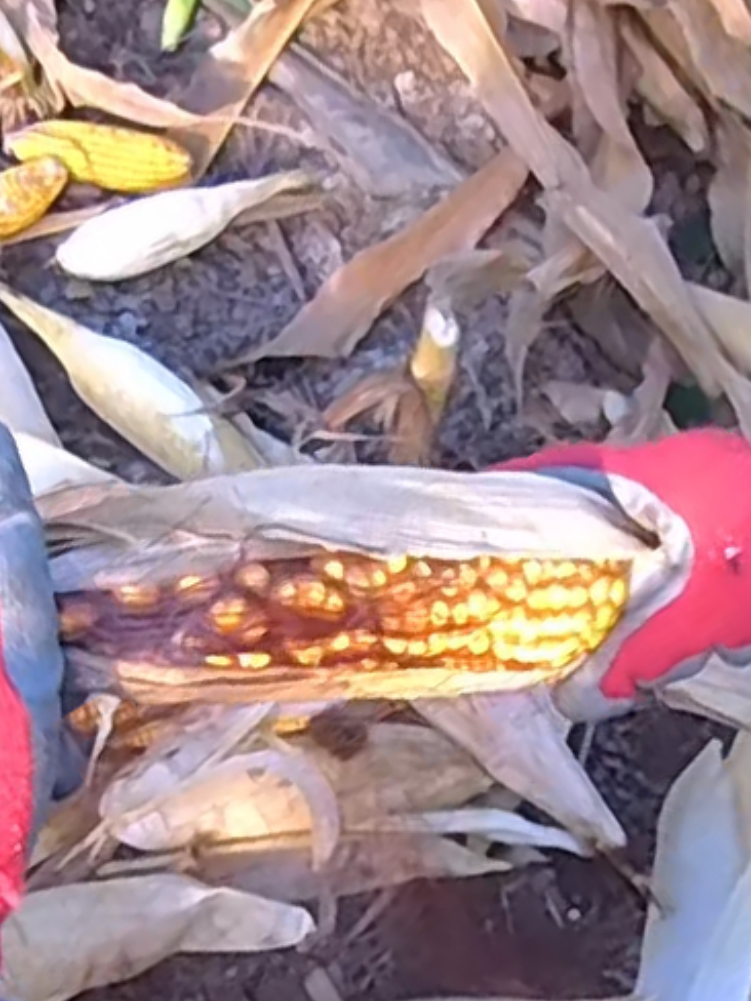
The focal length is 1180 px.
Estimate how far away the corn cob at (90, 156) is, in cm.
107.4
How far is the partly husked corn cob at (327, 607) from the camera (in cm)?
32.6
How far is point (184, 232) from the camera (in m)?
1.012
